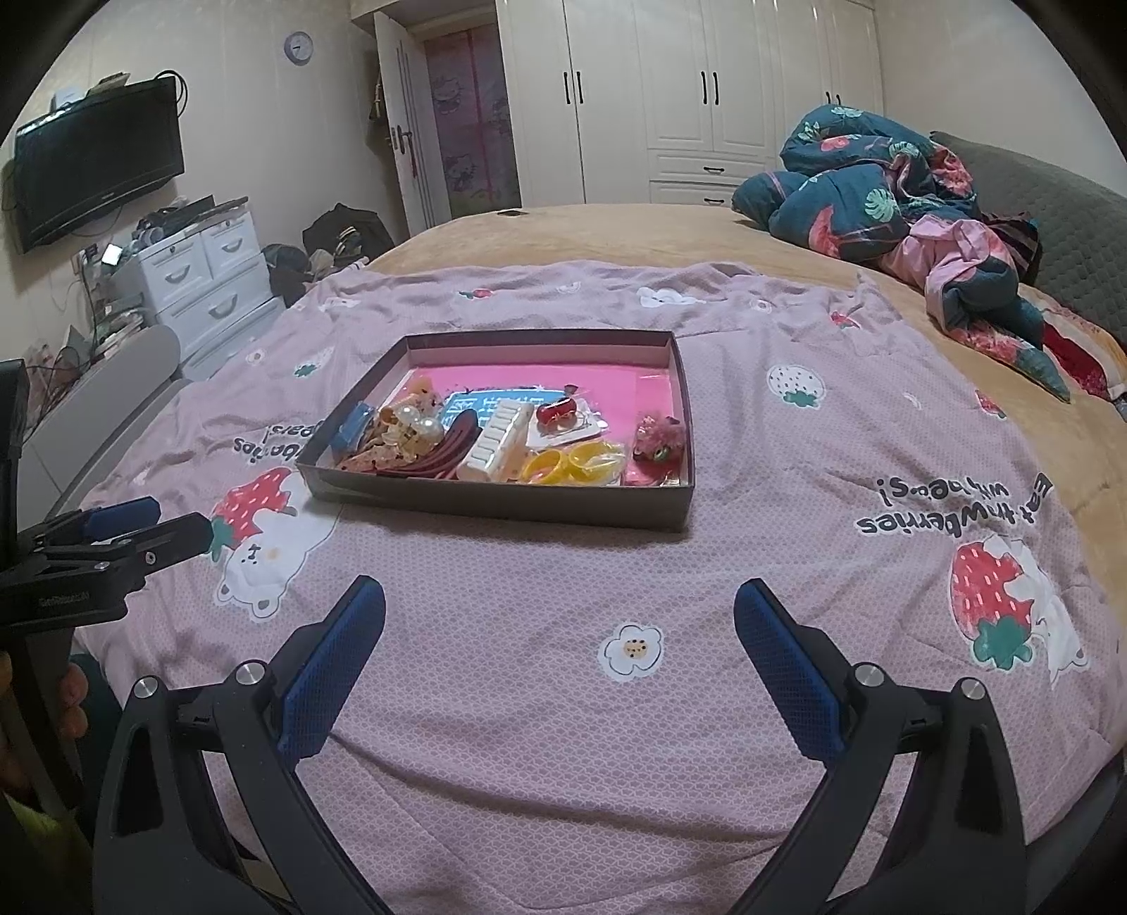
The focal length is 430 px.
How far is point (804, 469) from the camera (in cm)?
29.4
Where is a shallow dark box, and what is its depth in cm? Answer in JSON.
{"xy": [608, 506], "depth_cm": 27.0}
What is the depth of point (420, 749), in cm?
17.2
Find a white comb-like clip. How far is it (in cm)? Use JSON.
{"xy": [494, 455], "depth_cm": 29.5}
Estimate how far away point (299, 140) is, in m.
1.520
